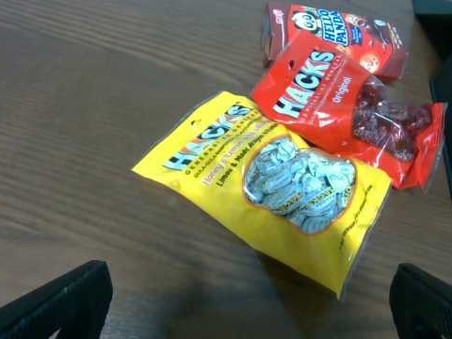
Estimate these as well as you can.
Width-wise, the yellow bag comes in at 82 millimeters.
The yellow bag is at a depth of 188 millimeters.
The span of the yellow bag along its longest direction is 160 millimeters.
